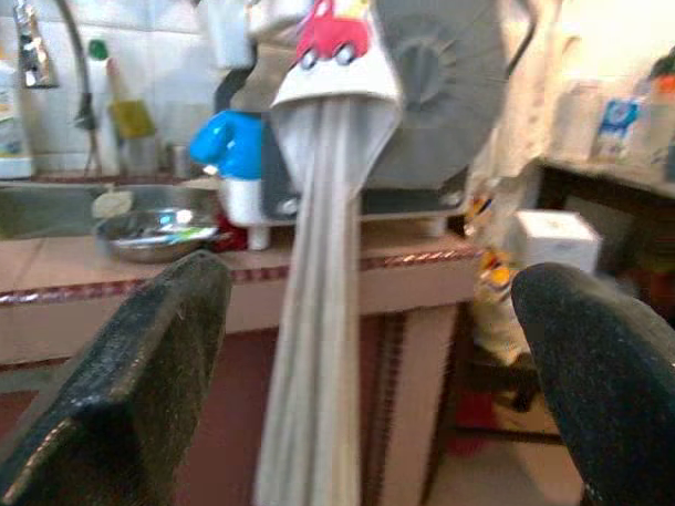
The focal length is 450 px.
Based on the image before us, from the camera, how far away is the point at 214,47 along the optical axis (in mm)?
639

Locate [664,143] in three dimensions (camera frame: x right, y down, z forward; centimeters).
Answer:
(90.4, -30.3, 123.5)

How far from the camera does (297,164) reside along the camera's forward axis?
1.583 ft

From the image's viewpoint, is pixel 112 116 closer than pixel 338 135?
No

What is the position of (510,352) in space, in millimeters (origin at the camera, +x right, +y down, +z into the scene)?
(334, 192, 864)

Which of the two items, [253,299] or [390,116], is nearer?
[390,116]

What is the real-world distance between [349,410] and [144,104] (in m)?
0.720

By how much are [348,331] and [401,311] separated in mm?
122

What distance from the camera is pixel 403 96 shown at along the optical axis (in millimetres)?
470

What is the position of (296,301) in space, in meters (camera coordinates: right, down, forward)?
(-0.048, 0.056, 0.513)

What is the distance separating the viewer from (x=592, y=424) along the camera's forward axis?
74 millimetres

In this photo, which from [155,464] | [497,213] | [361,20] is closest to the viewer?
[155,464]

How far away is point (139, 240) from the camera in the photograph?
0.518 metres

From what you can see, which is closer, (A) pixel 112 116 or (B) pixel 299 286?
(B) pixel 299 286

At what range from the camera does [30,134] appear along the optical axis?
2.671ft

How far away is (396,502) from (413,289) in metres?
0.470

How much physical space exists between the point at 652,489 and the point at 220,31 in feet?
2.268

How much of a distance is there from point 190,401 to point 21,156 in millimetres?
937

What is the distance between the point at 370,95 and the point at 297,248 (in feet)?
0.594

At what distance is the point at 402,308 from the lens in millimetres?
600

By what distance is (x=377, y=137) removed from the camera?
0.464m

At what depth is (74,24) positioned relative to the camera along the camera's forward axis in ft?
2.562

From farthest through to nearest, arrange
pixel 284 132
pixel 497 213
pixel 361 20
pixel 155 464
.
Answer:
1. pixel 497 213
2. pixel 284 132
3. pixel 361 20
4. pixel 155 464
